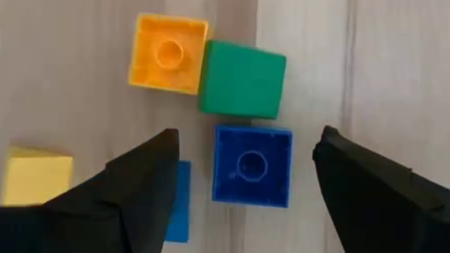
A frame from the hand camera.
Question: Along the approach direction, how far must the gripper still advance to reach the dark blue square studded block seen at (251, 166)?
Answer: Still 20 mm.

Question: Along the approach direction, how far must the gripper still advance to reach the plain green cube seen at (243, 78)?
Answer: Still 30 mm.

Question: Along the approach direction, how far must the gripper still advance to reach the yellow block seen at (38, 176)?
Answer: Still 35 mm.

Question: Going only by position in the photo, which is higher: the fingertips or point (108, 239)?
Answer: In the photo, the fingertips appear higher than point (108, 239).

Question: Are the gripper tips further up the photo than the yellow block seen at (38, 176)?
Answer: Yes.

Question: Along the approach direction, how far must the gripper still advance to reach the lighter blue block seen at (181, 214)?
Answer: Still 26 mm.

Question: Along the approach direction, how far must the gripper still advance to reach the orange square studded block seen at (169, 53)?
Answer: Still 41 mm.

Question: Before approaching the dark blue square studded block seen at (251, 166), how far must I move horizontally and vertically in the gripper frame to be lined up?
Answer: It's 3 mm to the right and 24 mm down in the gripper's frame.

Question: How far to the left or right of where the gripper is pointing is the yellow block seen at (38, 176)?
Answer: 98 mm to the left, roughly.

